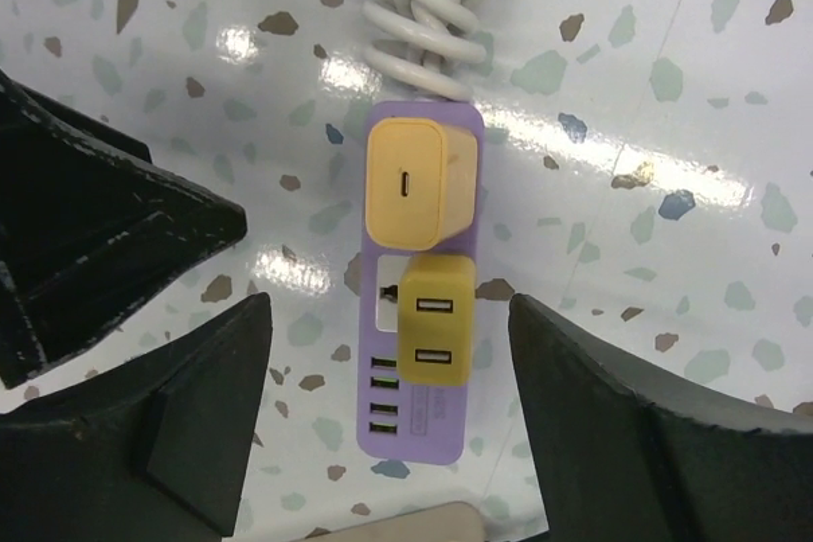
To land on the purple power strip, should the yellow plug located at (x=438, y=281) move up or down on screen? Down.
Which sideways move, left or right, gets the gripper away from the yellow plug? Left.
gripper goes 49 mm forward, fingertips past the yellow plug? Yep.
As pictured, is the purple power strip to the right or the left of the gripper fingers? Right.
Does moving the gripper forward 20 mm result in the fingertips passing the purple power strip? Yep.
